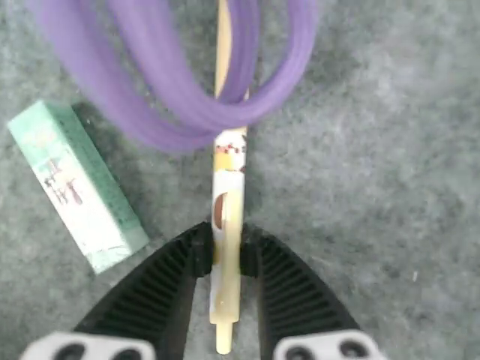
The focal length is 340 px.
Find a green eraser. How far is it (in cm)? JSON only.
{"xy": [76, 184], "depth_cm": 11.4}
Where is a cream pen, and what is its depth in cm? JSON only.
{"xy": [226, 203], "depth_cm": 11.7}
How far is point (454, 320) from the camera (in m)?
0.118
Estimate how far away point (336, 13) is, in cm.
11.9
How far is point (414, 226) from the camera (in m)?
0.118
